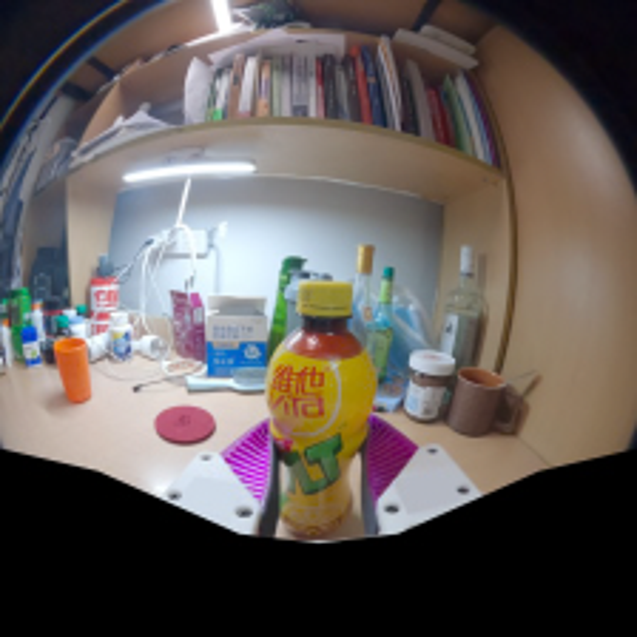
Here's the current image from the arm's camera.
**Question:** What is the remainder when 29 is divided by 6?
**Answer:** The remainder is 5.

**Question:** For this image, determine the depth of the spot at pixel [385, 365]. Answer in centimetres. Answer in JSON.
**Answer:** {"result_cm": 49.6}

**Question:** distance from camera to the yellow juice bottle near [319, 405], in centimetres? Answer in JSON.
**Answer:** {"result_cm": 9.1}

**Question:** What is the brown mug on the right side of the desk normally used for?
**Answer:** Holding drinks

**Question:** Range to the spot at pixel [160, 402], in centimetres? Answer in JSON.
**Answer:** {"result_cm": 32.6}

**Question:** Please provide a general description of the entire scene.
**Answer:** The photo shows a wide-angle view of a cluttered wooden desk beneath a shelf filled with books, with a lit lamp mounted under the shelf. A gripper with purple ribbed fingers is positioned around a bottle with a yellow cap in the foreground. Various bottles, an orange cup, a red disc, a box, a jar and a mug are arranged on the desk behind it.

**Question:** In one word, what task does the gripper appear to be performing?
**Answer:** Grasping

